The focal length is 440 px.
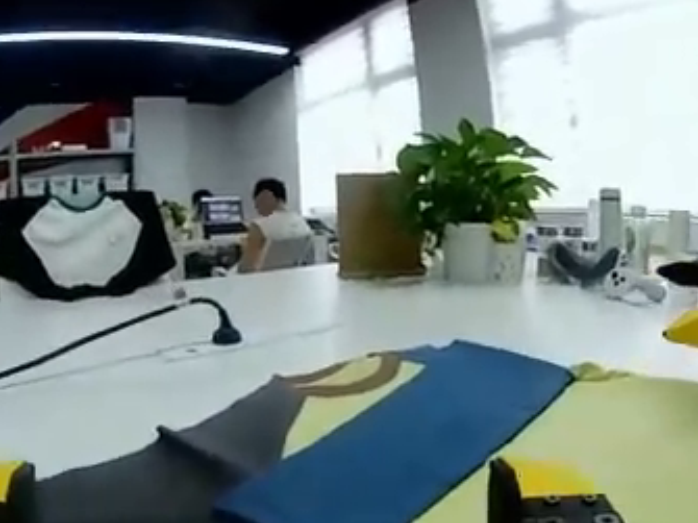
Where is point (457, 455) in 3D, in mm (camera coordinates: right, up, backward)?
(73, -120, -254)

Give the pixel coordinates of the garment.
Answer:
(211, 496)

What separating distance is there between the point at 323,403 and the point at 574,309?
0.51 meters

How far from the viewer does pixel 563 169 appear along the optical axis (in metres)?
2.35

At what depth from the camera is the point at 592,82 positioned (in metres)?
2.10

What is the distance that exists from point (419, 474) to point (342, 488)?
0.156 ft

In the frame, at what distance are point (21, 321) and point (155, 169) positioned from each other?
4674mm

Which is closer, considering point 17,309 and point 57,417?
point 57,417

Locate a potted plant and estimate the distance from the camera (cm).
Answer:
(478, 194), 94.3 cm

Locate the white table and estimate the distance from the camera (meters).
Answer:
(3, 382), 0.335 meters

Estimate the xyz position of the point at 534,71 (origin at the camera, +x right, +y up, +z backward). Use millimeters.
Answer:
(1200, 1158, -2385)

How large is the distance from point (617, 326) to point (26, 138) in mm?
5545

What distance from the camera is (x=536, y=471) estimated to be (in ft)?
0.32

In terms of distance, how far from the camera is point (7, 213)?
833mm

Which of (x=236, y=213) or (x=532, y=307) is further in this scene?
(x=236, y=213)

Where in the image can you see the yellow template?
[669,486]

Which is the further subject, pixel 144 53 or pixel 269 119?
pixel 269 119

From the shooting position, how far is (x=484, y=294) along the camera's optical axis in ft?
2.66

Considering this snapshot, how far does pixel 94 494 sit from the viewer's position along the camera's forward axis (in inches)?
7.60

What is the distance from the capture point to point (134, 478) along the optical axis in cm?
21.7

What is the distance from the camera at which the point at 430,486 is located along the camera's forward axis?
22.2 cm
